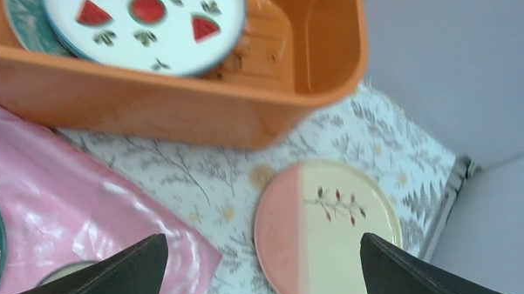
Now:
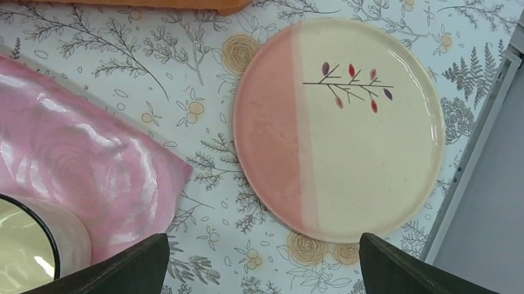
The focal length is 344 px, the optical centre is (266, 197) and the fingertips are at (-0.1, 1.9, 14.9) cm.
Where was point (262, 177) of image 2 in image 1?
[271, 266]
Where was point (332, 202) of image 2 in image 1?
[320, 288]
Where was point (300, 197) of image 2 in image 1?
[298, 282]
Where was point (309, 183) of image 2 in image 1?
[305, 273]
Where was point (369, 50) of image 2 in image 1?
[350, 182]
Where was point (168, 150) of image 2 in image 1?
[208, 241]
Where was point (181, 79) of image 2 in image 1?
[220, 191]
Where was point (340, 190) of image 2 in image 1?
[326, 279]
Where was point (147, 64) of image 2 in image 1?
[198, 179]
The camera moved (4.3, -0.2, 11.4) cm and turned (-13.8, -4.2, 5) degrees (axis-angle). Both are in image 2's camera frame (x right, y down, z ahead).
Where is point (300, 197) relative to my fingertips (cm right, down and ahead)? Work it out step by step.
Same point in image 1: (298, 282)
Lens distortion: small
Corrected for the turn = (298, 282) rotated by (13.8, 4.2, -5) degrees = (326, 194)
Shift in x = 326 − 300 = 26 px
Pixels from centre = 326 − 266 = 60 px
Depth = (focal length × move right − pixels from centre × move ahead) / shift = (344 × 4.3 − 60 × 11.4) / 26 = (1479.2 − 684) / 26 = 795.2 / 26 = 30.6 cm
Right of the camera = (x − centre x) × depth / focal length = (300 − 266) × 30.6 / 344 = 3.0 cm
Down from the camera = (y − centre y) × depth / focal length = (197 − 197) × 30.6 / 344 = 0.0 cm
Offset = (right, down, depth) − fingertips = (3.0, 0.0, 30.6) − (-0.1, 1.9, 14.9) = (3.1, -1.9, 15.7) cm
Would the fingertips close on that exact spot? no
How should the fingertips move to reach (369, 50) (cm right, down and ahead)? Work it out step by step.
Same point in image 1: (350, 182)
Lens distortion: small
Corrected for the turn = (350, 182) rotated by (13.8, 4.2, -5) degrees = (376, 86)
Shift in y = 86 − 50 = 36 px
Pixels from centre = 86 − 197 = -111 px
Depth = (focal length × move down − pixels from centre × move ahead) / shift = (344 × (-0.2) − (-111) × 11.4) / 36 = (-68.8 − (-1265.4)) / 36 = 1196.6 / 36 = 33.2 cm
Right of the camera ≈ 10.1 cm
Down from the camera ≈ -14.4 cm
Offset = (right, down, depth) − fingertips = (10.1, -14.4, 33.2) − (-0.1, 1.9, 14.9) = (10.2, -16.3, 18.3) cm
Would the fingertips close on that exact spot? no
